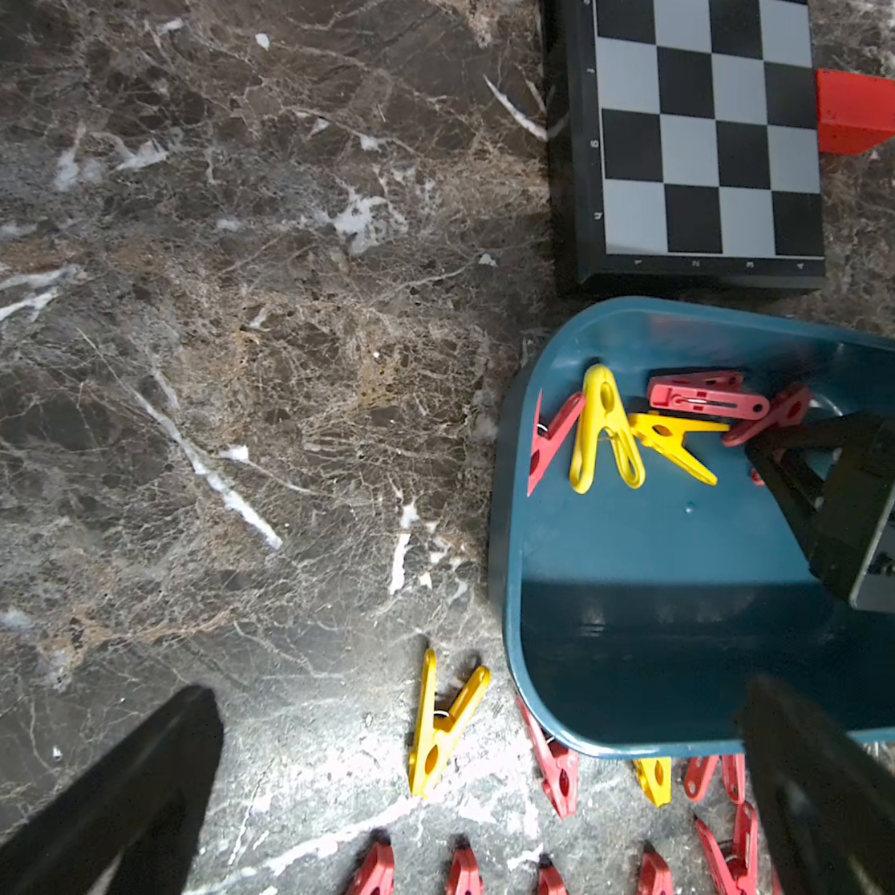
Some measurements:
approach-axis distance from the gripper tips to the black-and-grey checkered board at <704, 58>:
9.9 inches
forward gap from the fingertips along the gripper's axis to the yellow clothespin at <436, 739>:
3.4 inches
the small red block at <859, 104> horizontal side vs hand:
right
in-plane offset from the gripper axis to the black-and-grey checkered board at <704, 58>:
4.6 inches right / 4.3 inches up
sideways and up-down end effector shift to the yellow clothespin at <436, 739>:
0.6 inches left / 5.7 inches down
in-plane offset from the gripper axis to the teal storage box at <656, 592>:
3.7 inches right / 4.7 inches down
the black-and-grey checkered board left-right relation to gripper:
right
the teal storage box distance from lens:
10.9 inches
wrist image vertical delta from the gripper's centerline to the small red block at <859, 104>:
3.5 inches up
